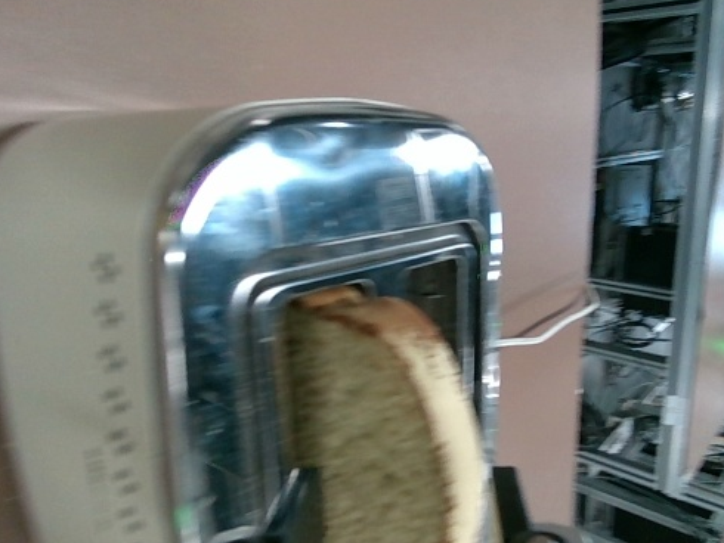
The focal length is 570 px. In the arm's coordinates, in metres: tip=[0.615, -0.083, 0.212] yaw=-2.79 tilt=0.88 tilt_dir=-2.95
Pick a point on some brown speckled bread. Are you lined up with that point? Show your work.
Brown speckled bread: pixel (383, 434)
Going straight down, the gripper lands at: (340, 462)
Error right in the image ≈ 0.006 m
Error up in the image ≈ 0.012 m
Image right, in the arm's axes = (cos(yaw), sin(yaw)) = (cos(-2.79), sin(-2.79)) = (-0.939, -0.344)
Image up, in the arm's axes = (-sin(yaw), cos(yaw)) = (0.344, -0.939)
Move = error right · image right + error up · image up = 0.006 · (-0.939, -0.344) + 0.012 · (0.344, -0.939) = (-0.002, -0.013) m
Target = tip + move = (0.615, -0.083) + (-0.002, -0.013) = (0.613, -0.096) m
Distance to move = √((-0.002)² + (-0.013)²) = 0.013 m
Lined up (within 0.02 m)? 0.013 < 0.02, so yes
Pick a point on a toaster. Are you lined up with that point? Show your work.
Toaster: pixel (73, 374)
Going straight down, the gripper lands at: (340, 462)
Error right in the image ≈ -0.046 m
Error up in the image ≈ 0.025 m
Image right, in the arm's axes = (cos(yaw), sin(yaw)) = (cos(-2.79), sin(-2.79)) = (-0.939, -0.344)
Image up, in the arm's axes = (-sin(yaw), cos(yaw)) = (0.344, -0.939)
Move = error right · image right + error up · image up = -0.046 · (-0.939, -0.344) + 0.025 · (0.344, -0.939) = (0.052, -0.008) m
Target = tip + move = (0.615, -0.083) + (0.052, -0.008) = (0.667, -0.091) m
Distance to move = √(0.052² + (-0.008)²) = 0.053 m
Lined up (within 0.02 m)? 0.053 ≥ 0.02, so no
